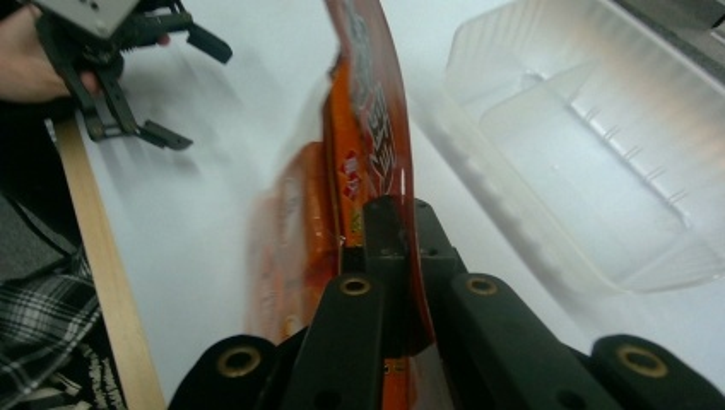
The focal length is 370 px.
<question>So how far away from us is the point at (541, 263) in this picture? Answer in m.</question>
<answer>0.302 meters</answer>
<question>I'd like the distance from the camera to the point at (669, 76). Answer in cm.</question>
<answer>28.3 centimeters</answer>
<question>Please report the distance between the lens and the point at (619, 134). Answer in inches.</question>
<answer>13.3 inches</answer>
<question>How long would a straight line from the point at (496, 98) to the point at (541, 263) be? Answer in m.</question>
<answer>0.175 meters</answer>
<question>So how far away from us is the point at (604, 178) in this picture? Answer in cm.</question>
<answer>33.4 centimeters</answer>
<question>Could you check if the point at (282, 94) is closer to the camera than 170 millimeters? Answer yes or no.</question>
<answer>no</answer>
